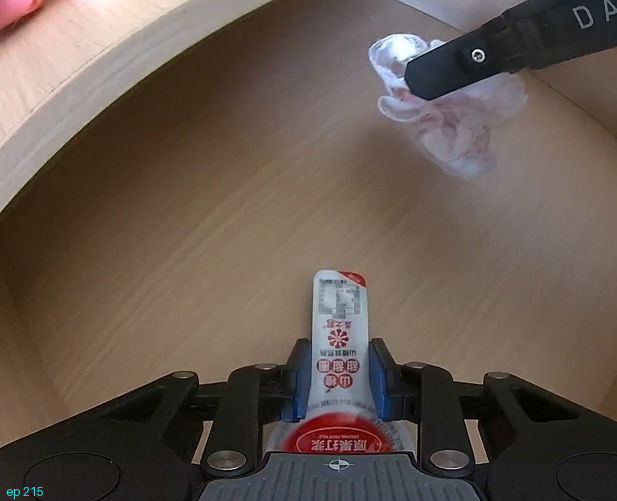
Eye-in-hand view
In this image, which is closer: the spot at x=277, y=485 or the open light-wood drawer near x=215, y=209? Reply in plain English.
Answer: Looking at the spot at x=277, y=485 and the open light-wood drawer near x=215, y=209, what sits nearer the lens is the spot at x=277, y=485.
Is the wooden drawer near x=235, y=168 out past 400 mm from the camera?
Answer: No
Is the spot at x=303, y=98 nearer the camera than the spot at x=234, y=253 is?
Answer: No
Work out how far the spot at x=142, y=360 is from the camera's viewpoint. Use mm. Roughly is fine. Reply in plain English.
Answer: The spot at x=142, y=360 lies at roughly 162 mm from the camera.
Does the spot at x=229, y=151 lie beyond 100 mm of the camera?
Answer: Yes
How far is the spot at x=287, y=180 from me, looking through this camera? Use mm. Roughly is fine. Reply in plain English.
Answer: Seen from the camera, the spot at x=287, y=180 lies at a depth of 203 mm.
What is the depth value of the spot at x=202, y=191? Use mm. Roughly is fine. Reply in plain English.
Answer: From the lens, the spot at x=202, y=191 is about 204 mm away.
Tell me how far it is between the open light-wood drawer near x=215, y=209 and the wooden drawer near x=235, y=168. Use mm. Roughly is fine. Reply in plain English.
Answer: The distance from the open light-wood drawer near x=215, y=209 to the wooden drawer near x=235, y=168 is 27 mm.
